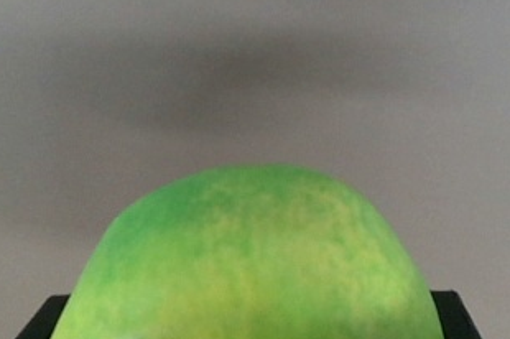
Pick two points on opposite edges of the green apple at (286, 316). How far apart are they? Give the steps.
Physical span: about 7.1 cm
Edge pixels: (61, 316), (436, 316)
Apparent span = 436 - 61 = 375 px
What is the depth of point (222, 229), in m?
0.12
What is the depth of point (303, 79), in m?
0.38
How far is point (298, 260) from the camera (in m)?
0.11
